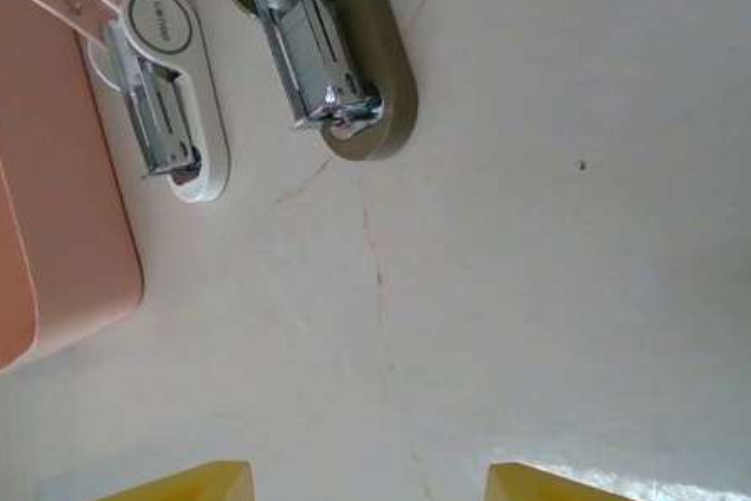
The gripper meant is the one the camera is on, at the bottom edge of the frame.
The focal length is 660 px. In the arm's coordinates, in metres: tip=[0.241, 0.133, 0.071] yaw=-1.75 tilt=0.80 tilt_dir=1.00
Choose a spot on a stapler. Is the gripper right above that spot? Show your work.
Stapler: pixel (171, 106)
Going straight down, the gripper lands at: (570, 378)
Gap right in the image ≈ -0.127 m
Gap up in the image ≈ 0.058 m
Image right, in the arm's axes = (cos(yaw), sin(yaw)) = (cos(-1.75), sin(-1.75)) = (-0.178, -0.984)
Image up, in the arm's axes = (-sin(yaw), cos(yaw)) = (0.984, -0.178)
Move = gap right · image right + gap up · image up = -0.127 · (-0.178, -0.984) + 0.058 · (0.984, -0.178) = (0.080, 0.115) m
Goal = tip + move = (0.241, 0.133) + (0.080, 0.115) = (0.321, 0.248) m
Distance to move = √(0.080² + 0.115²) = 0.140 m
Lined up (within 0.02 m)? 0.140 ≥ 0.02, so no
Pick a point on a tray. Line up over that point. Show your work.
Tray: pixel (12, 190)
Going straight down, the gripper lands at: (570, 378)
Gap right in the image ≈ -0.185 m
Gap up in the image ≈ 0.030 m
Image right, in the arm's axes = (cos(yaw), sin(yaw)) = (cos(-1.75), sin(-1.75)) = (-0.178, -0.984)
Image up, in the arm's axes = (-sin(yaw), cos(yaw)) = (0.984, -0.178)
Move = gap right · image right + gap up · image up = -0.185 · (-0.178, -0.984) + 0.030 · (0.984, -0.178) = (0.062, 0.177) m
Goal = tip + move = (0.241, 0.133) + (0.062, 0.177) = (0.303, 0.310) m
Distance to move = √(0.062² + 0.177²) = 0.188 m
Lined up already (within 0.02 m)? 0.188 ≥ 0.02, so no
